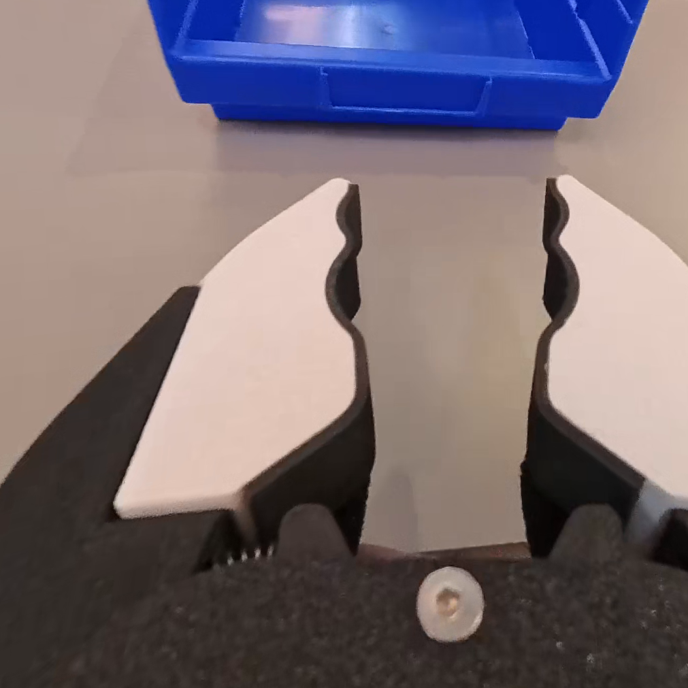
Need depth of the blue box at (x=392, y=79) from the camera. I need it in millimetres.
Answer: 231 millimeters
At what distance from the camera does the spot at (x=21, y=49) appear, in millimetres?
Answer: 304 millimeters
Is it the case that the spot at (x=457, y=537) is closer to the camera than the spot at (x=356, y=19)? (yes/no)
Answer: yes
